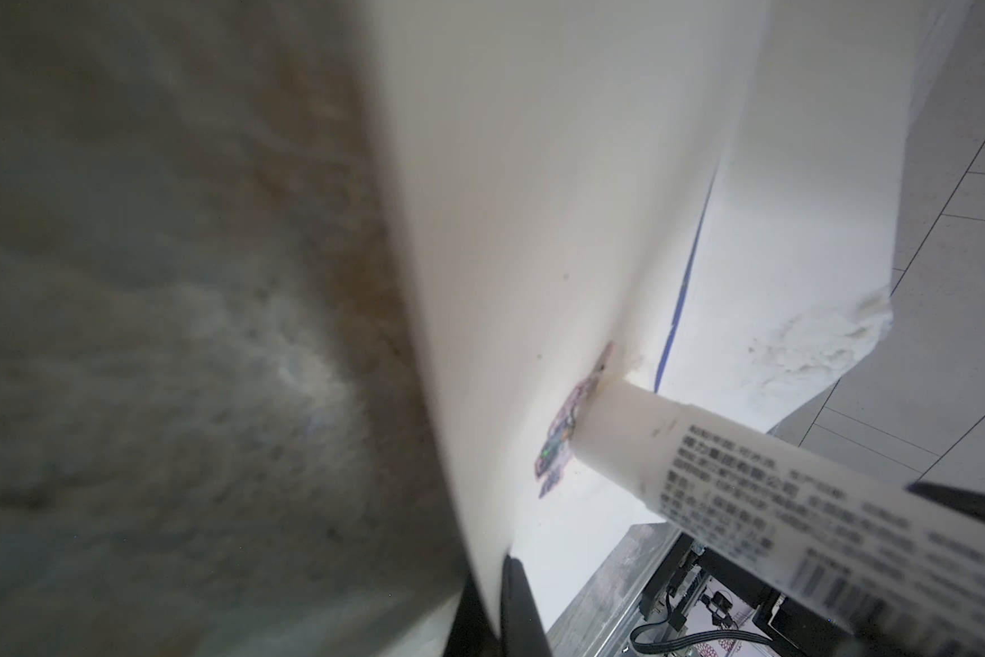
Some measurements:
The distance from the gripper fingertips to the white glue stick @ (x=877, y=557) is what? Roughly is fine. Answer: 7 cm
